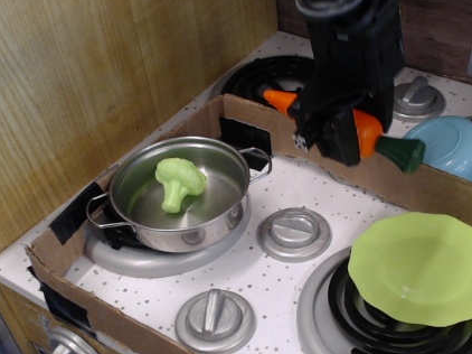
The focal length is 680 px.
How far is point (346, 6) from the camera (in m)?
0.362
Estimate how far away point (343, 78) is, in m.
0.397
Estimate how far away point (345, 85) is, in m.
0.393
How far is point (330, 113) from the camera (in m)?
0.402
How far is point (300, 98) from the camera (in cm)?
39.5
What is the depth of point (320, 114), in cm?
40.8
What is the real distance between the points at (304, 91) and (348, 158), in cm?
5.6
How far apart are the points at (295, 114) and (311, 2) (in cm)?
6.1
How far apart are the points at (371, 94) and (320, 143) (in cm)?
4.7
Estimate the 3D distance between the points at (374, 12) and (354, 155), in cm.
10.1
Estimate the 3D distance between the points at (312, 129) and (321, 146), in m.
0.041
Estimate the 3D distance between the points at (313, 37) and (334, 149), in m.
0.079
